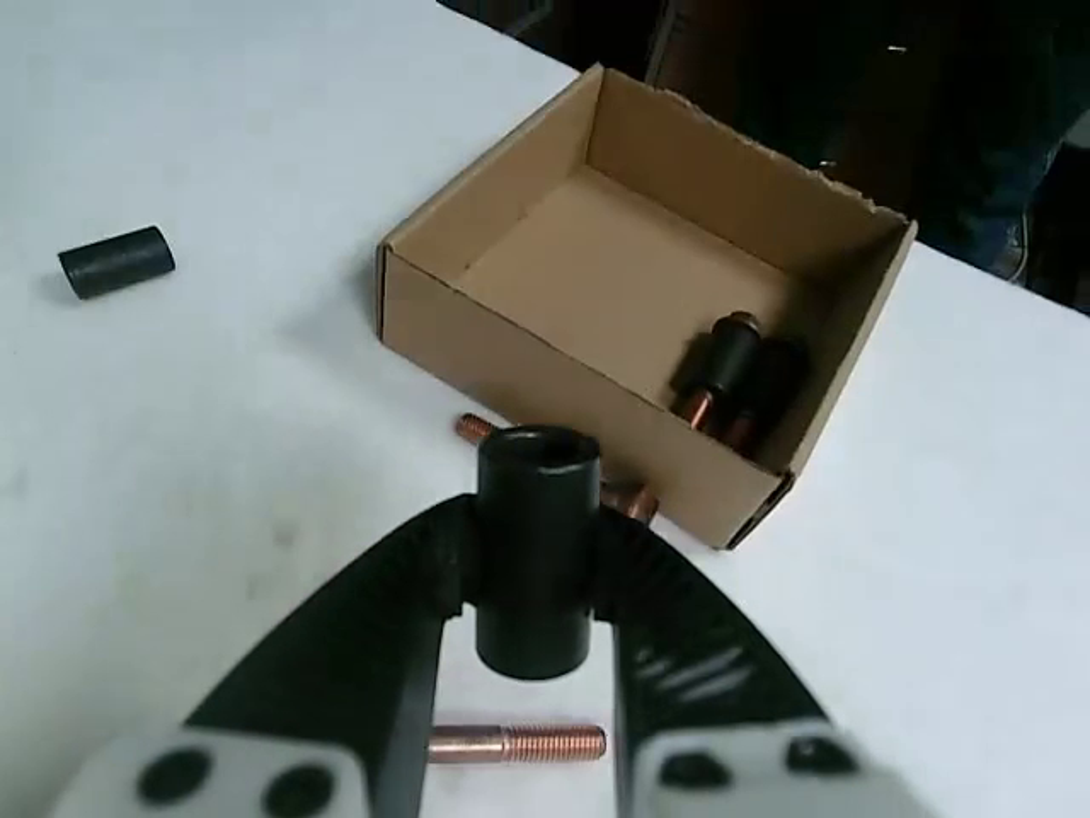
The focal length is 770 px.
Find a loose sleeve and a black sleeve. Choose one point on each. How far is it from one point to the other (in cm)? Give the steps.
Loose sleeve: pixel (114, 261), depth ≈ 27.4 cm
Black sleeve: pixel (533, 546), depth ≈ 11.3 cm
Gap across the image ≈ 17.1 cm
Depth gap = 27.4 - 11.3 = 16.1 cm
Straight-line distance = √(gap across the image² + depth gap²) = √(17.1² + 16.1²) = 23.5 cm
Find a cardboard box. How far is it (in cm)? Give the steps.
Position in the image: (511, 351)
Edge pixels: (445, 187), (837, 396)
Apparent span = √((837 - 445)² + (396 - 187)²) = 444 px
True span ≈ 15.4 cm
Depth = focal length × true span / apparent span = 770 × 15.4 / 444 = 26.7 cm
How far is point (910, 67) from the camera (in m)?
0.984
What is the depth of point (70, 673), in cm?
20.8
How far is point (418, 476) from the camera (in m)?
0.263
